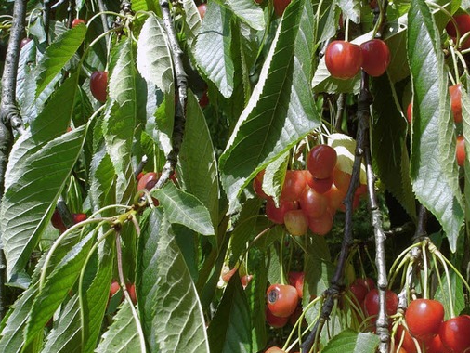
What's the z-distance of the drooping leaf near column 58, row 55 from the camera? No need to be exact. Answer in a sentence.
Its depth is about 21 inches.
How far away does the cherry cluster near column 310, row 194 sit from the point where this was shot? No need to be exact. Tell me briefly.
Roughly 21 inches from the viewpoint.
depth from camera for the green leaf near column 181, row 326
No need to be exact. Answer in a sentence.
The depth is 17 inches.
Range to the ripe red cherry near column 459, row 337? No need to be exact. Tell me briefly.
Looks like 19 inches.
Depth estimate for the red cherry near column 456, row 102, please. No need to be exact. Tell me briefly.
19 inches from the camera.
